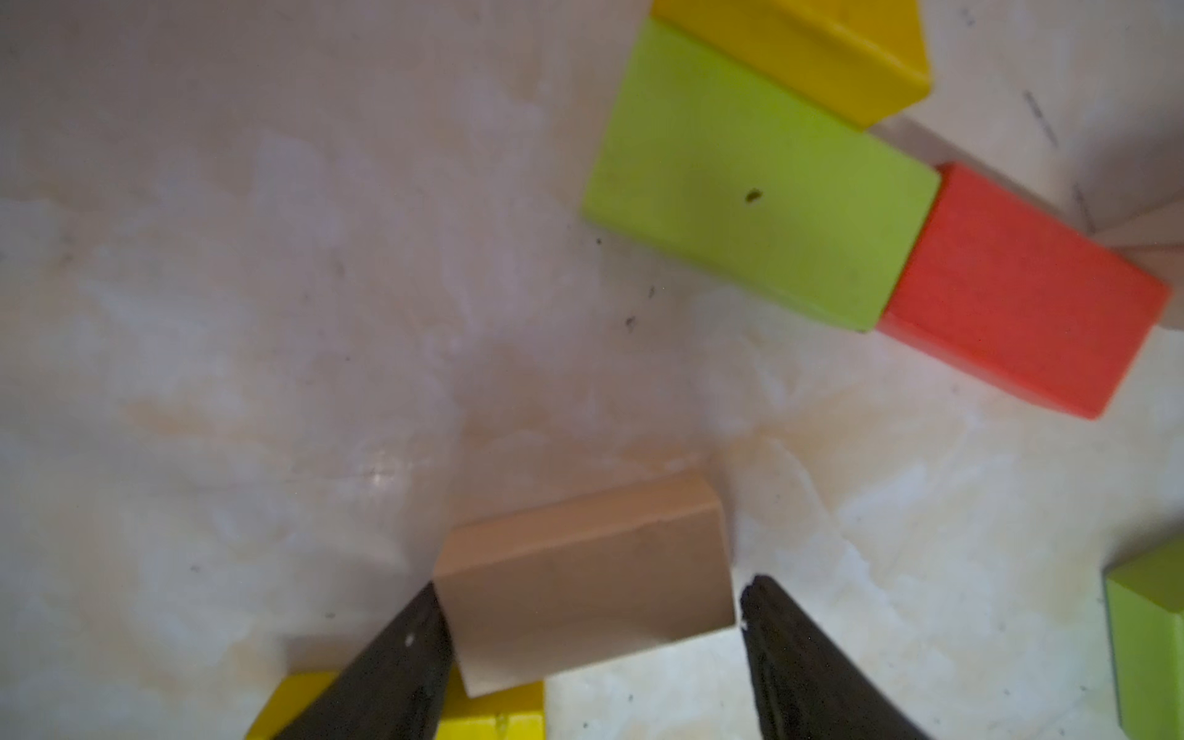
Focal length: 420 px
How far away from the viewer does the tan block at [581, 581] sit? [m] A rough figure will do. Answer in JSON.

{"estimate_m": 0.08}

The lime green block at [734, 176] length? [m] A rough figure will do. Answer in JSON.

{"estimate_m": 0.06}

Tell me the actual length of the tan block at [581, 581]. [m] A rough figure will do. Answer in JSON.

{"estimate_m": 0.06}

